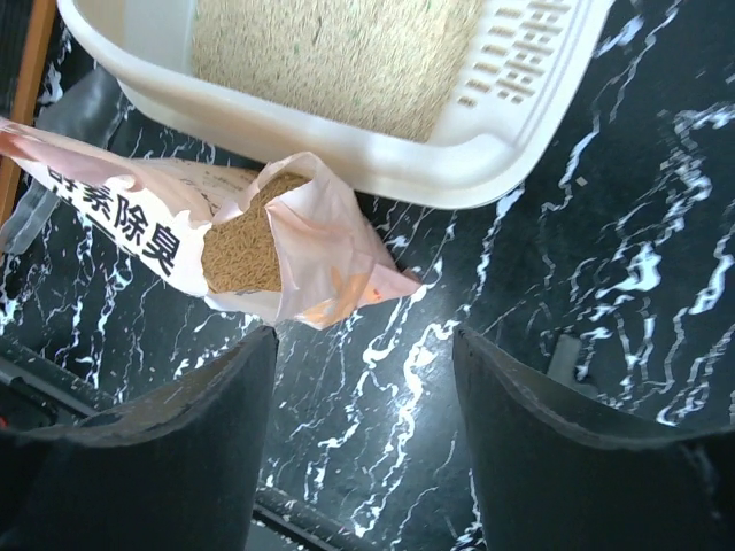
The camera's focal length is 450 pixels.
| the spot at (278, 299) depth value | 24 cm |
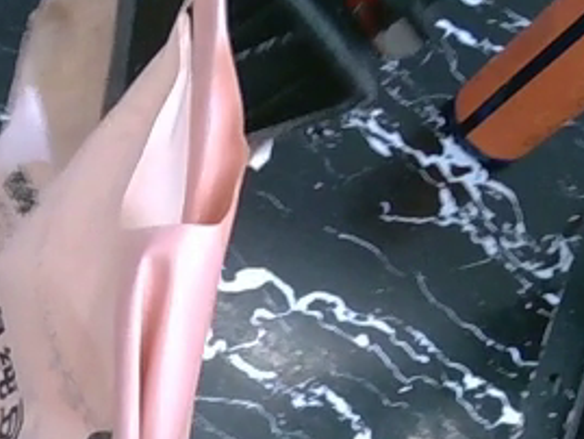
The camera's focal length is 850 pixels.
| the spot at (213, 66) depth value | 13 cm |
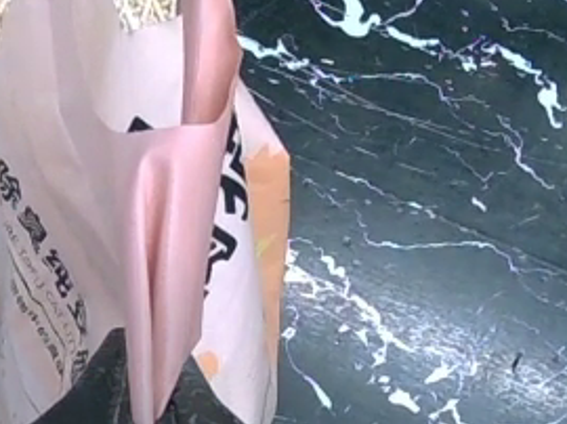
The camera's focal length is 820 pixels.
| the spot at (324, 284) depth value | 40 cm |
